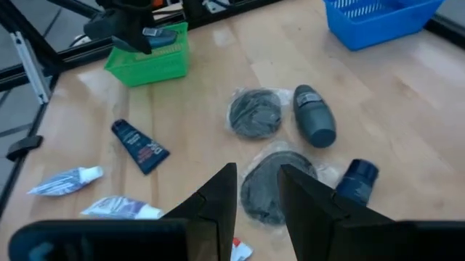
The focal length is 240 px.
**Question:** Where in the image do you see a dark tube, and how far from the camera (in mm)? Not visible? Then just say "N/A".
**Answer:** [139, 147], 343 mm

